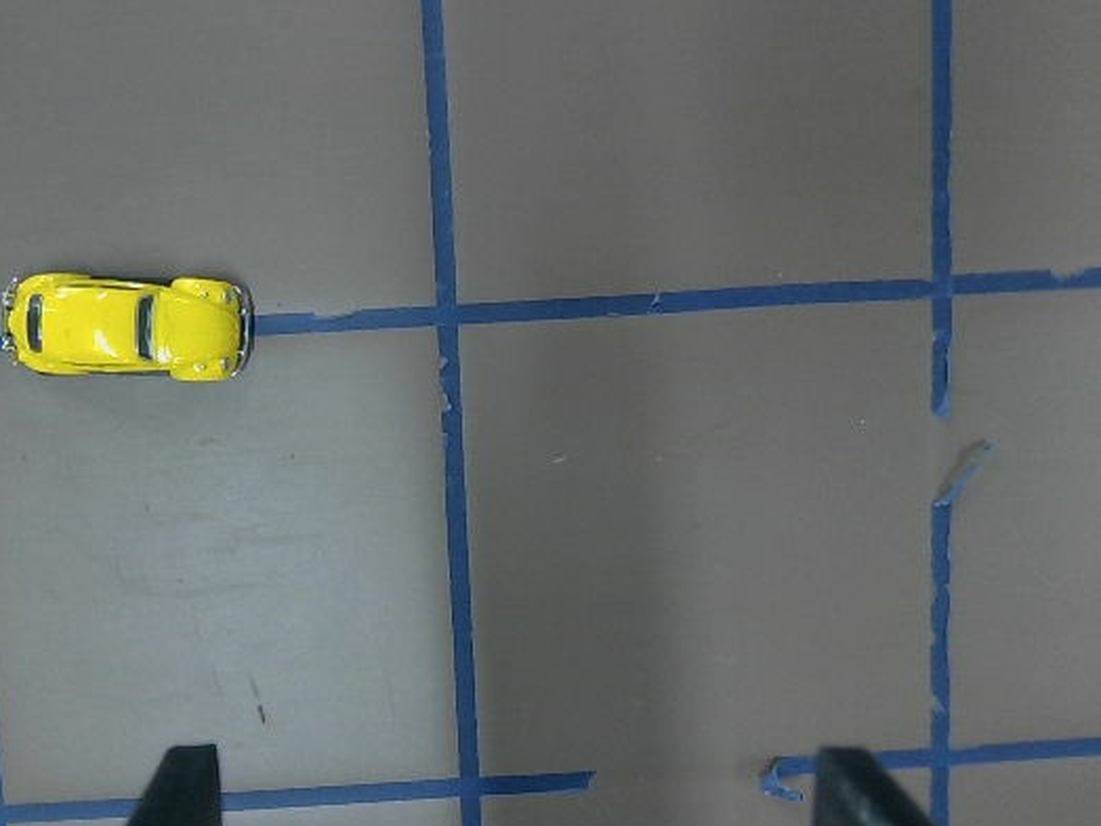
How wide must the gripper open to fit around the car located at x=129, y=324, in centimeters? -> It measures about 4.1 cm.
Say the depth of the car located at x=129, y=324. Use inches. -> The depth is 17.2 in.
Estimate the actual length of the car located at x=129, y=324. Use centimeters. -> My estimate is 11.2 cm.
